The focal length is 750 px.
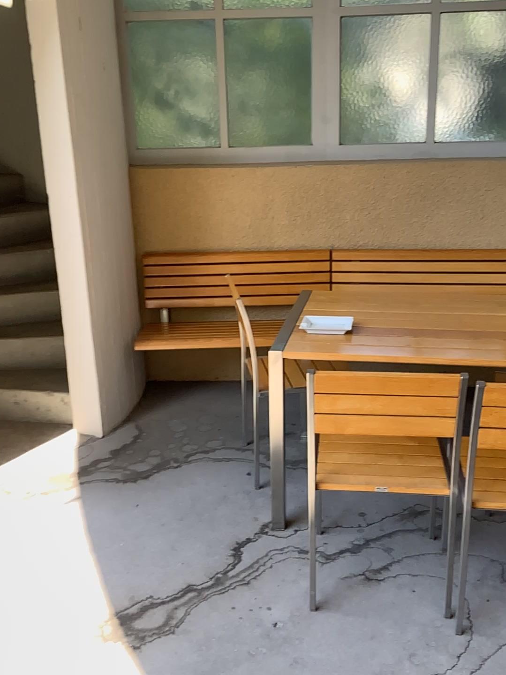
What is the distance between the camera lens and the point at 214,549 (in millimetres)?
2789

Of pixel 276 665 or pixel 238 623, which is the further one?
pixel 238 623

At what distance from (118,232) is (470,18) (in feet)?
7.03

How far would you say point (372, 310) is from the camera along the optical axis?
3.16 m

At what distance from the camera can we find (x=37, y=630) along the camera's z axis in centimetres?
238

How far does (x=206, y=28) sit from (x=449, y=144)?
1.46 metres

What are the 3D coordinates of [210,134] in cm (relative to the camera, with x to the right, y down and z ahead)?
(-24, -114, 422)

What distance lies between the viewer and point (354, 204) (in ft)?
13.5

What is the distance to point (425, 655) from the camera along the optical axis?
2215 mm

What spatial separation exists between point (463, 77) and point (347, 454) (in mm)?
2546

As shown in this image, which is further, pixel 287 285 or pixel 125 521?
pixel 287 285

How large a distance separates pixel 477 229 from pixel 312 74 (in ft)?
4.03

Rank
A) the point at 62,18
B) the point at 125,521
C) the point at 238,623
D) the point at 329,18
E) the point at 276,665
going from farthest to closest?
the point at 329,18 > the point at 62,18 > the point at 125,521 > the point at 238,623 > the point at 276,665

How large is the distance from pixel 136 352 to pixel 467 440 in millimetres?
2236

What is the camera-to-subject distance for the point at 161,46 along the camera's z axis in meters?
4.08

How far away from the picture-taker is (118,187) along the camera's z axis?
3802 millimetres

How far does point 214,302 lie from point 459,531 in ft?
7.62

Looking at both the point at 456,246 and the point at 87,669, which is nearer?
the point at 87,669

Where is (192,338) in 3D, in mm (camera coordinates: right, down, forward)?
(-315, 4, 3926)

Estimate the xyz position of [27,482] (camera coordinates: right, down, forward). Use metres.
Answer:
(-0.99, 0.64, 3.30)

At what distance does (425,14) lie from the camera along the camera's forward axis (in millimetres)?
3936

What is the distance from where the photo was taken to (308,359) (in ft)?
7.55

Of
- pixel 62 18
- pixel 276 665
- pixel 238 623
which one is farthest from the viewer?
pixel 62 18
